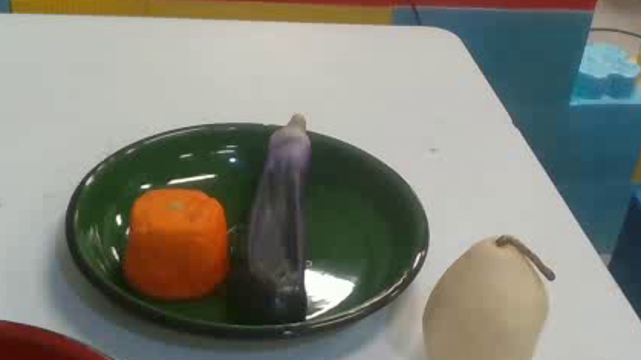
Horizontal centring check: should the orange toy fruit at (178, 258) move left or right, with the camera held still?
Right.
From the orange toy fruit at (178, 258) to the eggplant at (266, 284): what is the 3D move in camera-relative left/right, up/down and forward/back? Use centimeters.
5.5 centimeters right / 1.5 centimeters down / 1.4 centimeters back.
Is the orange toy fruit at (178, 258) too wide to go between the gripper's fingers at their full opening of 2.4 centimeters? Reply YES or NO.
YES.
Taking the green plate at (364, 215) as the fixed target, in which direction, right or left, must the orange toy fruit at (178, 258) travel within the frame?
Right.
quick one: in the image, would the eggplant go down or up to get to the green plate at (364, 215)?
Up.
